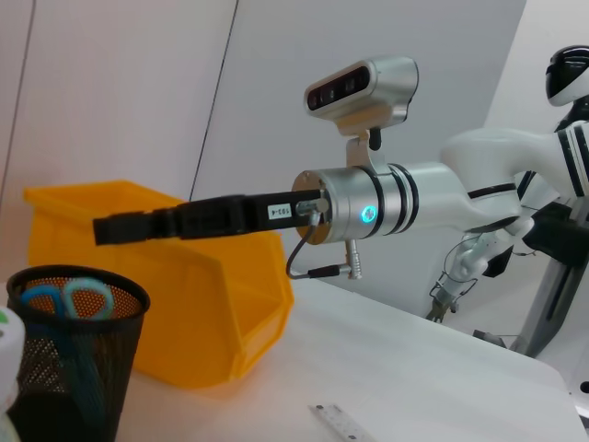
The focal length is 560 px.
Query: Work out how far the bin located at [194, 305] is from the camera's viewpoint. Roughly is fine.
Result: About 17 in
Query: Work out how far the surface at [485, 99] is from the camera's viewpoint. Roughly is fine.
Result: About 31 in
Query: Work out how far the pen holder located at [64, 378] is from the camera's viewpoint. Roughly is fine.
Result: About 13 in
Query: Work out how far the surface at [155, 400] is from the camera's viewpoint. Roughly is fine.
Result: About 18 in
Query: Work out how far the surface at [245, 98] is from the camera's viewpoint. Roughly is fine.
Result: About 34 in
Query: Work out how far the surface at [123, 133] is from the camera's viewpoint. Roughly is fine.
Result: About 27 in
